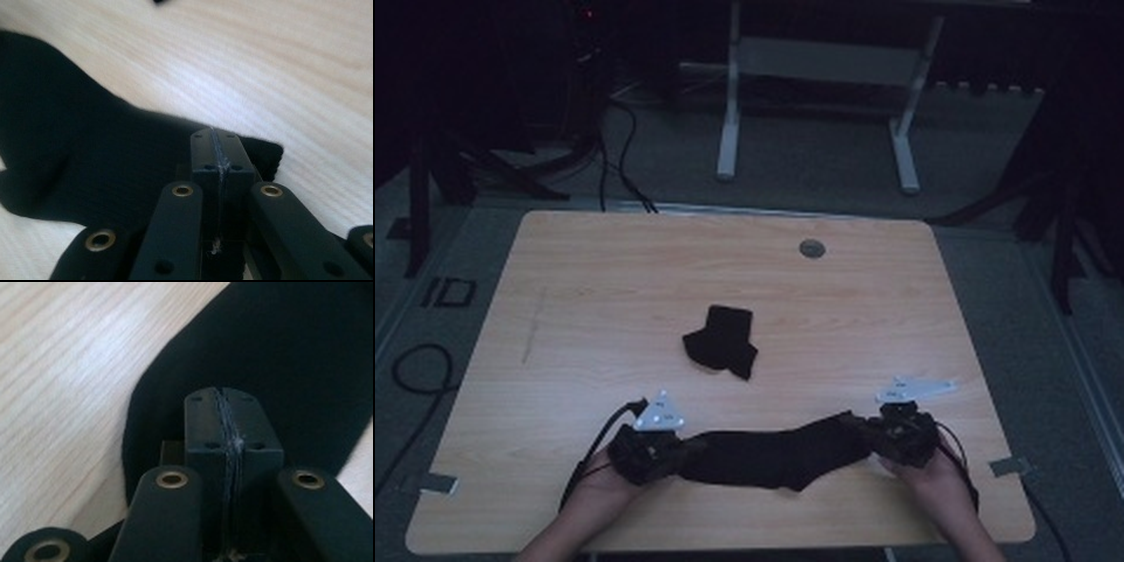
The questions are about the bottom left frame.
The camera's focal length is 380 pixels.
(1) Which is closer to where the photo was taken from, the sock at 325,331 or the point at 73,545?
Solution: point at 73,545
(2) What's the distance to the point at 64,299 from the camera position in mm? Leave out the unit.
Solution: 141
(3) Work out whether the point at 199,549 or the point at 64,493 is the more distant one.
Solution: point at 64,493
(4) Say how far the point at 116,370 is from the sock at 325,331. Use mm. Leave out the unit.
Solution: 89
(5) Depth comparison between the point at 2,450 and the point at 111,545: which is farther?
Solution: point at 2,450
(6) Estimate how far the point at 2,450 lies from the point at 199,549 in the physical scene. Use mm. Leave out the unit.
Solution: 77
